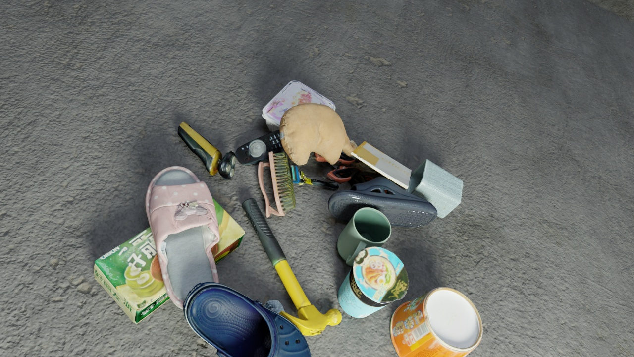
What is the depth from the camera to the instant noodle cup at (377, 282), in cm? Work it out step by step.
Edge pixels: (339, 287), (408, 286)
Actual span across the view ≈ 13.0 cm
Span in pixels = √((408 − 339)² + (287 − 286)²) = 69 px
Focal length ≈ 450 px
Depth = focal length × actual span / span in pixels = 450 × 13.0 / 69 = 84.8 cm
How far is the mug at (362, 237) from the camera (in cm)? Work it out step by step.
Edge pixels: (337, 250), (387, 218)
Actual span across the view ≈ 12.0 cm
Span in pixels = √((387 − 337)² + (250 − 218)²) = 59 px
Depth = focal length × actual span / span in pixels = 450 × 12.0 / 59 = 91.5 cm
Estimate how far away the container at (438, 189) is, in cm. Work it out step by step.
Edge pixels: (413, 170), (456, 206)
Actual span across the view ≈ 13.6 cm
Span in pixels = √((456 − 413)² + (206 − 170)²) = 56 px
Depth = focal length × actual span / span in pixels = 450 × 13.6 / 56 = 109.3 cm
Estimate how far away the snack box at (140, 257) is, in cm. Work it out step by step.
Edge pixels: (109, 295), (223, 208)
Actual span across the view ≈ 25.5 cm
Span in pixels = √((223 − 109)² + (295 − 208)²) = 143 px
Depth = focal length × actual span / span in pixels = 450 × 25.5 / 143 = 80.2 cm
